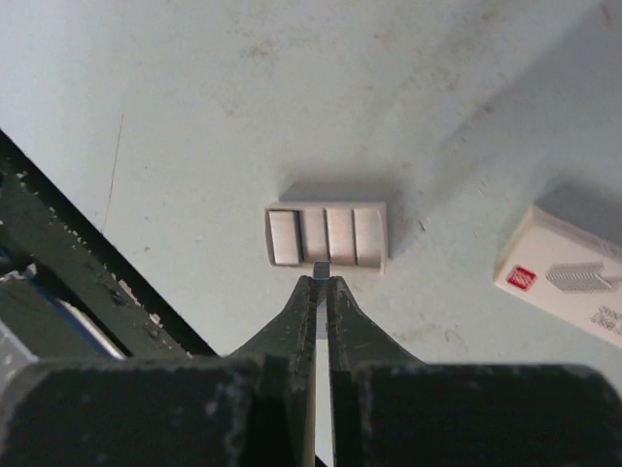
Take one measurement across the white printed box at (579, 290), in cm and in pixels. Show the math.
True size ≈ 3.3 cm
Endpoints: (565, 320), (605, 240)
Apparent size = √((605 - 565)² + (320 - 240)²) = 89 px
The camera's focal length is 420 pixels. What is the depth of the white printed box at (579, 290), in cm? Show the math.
Depth = focal length × true size / apparent size = 420 × 3.3 / 89 = 15.6 cm
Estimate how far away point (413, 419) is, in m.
0.03
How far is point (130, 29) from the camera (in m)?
0.20
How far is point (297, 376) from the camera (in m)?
0.07
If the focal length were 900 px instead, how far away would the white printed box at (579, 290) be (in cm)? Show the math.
Depth = focal length × true size / apparent size = 900 × 3.3 / 89 = 33.4 cm
